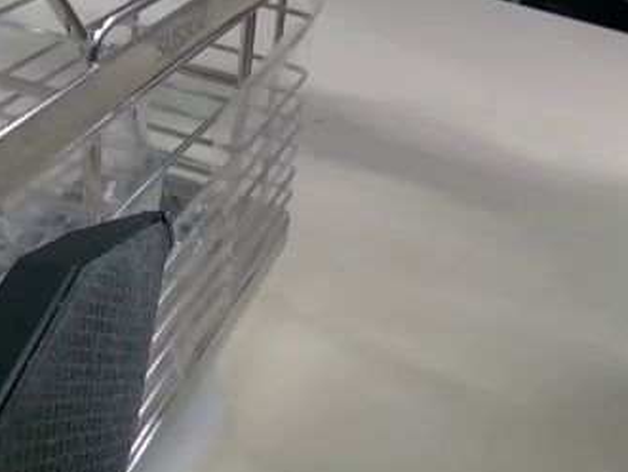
Where along the depth axis is point x=139, y=370, counting from the camera (metres)? A rough figure will do. 0.10 m.
By how much does the camera's distance to point x=294, y=320 exceed its distance to point x=63, y=242 (metres)? A rough figure will do. 0.20 m.
How far off is point x=136, y=292 from whoever took this picture (metres)? A rough figure will do. 0.09 m.
distance camera point x=400, y=415
Report lengths in metres. A rough figure will do. 0.26 m.
Under 0.5 m from the camera, point x=413, y=425? Reply YES or NO. YES.
